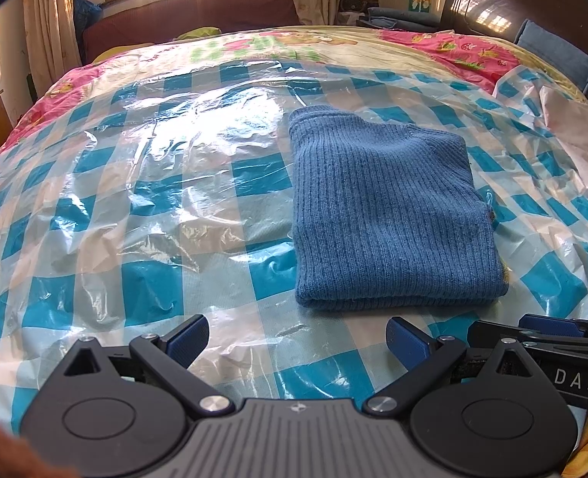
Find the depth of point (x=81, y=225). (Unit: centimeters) around 23.6 centimeters
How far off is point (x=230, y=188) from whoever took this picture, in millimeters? around 274 millimeters
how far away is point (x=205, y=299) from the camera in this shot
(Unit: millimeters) around 201 millimeters
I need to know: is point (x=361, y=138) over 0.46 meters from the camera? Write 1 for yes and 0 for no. 0
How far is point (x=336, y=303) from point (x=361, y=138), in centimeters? around 17.9 centimeters
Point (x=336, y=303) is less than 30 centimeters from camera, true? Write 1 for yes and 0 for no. 1
